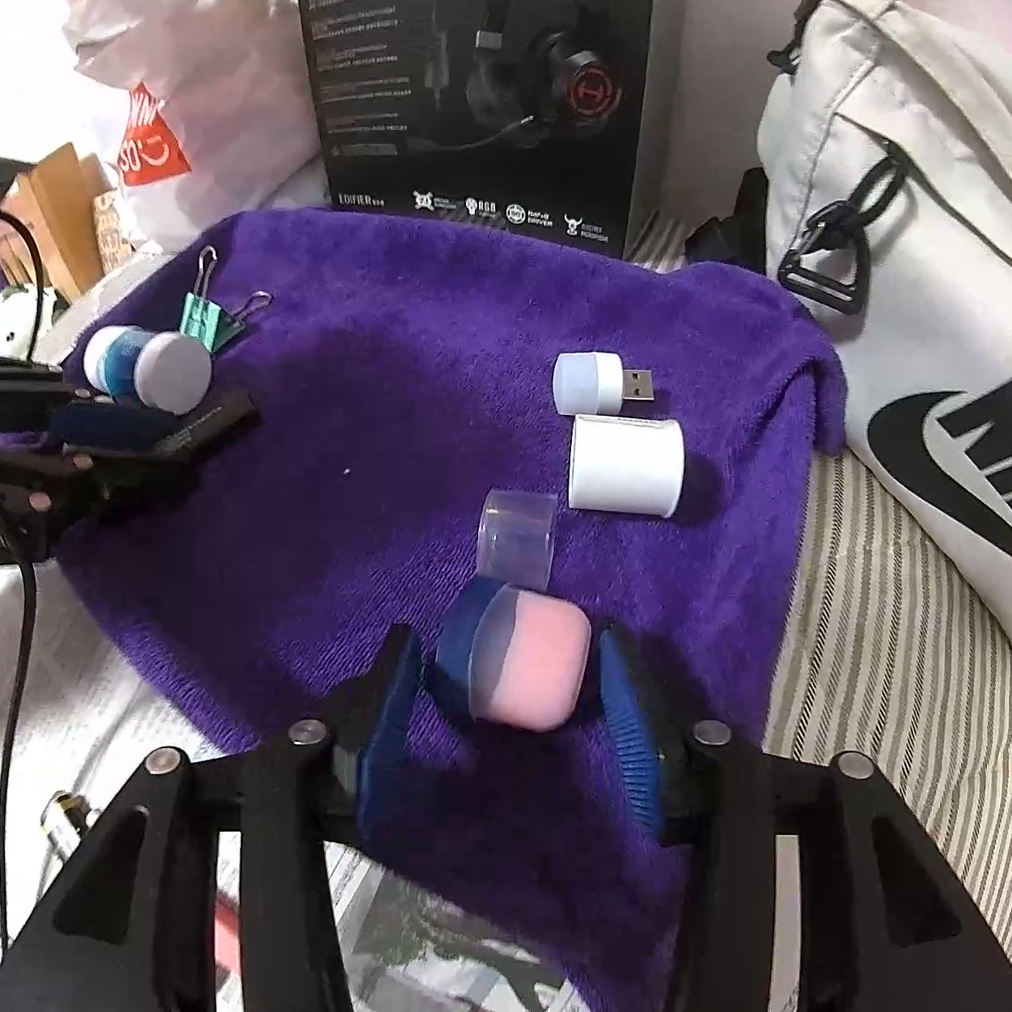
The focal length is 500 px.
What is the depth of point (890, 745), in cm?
11.3
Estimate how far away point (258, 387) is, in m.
0.192
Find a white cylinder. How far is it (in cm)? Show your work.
Pixel: (627, 466)
Opposite edges: (570, 463), (683, 469)
Size in pixels = sqrt((683 - 570)^2 + (469 - 463)^2) = 113 px
Real size: about 3.2 cm
Depth = focal length * real size / size in pixels = 500 * 3.2 / 113 = 14.2 cm
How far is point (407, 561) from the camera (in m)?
0.147
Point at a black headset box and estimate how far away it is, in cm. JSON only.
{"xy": [492, 93], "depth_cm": 19.0}
